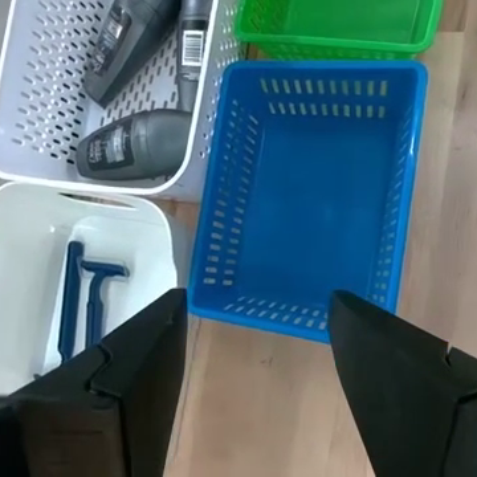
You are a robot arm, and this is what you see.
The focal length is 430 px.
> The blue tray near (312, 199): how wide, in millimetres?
Around 111 millimetres.
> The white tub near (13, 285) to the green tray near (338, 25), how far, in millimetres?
Around 290 millimetres.
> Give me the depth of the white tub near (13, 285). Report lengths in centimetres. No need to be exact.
Around 30 centimetres.
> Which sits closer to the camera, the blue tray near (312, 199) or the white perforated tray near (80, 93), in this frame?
The blue tray.
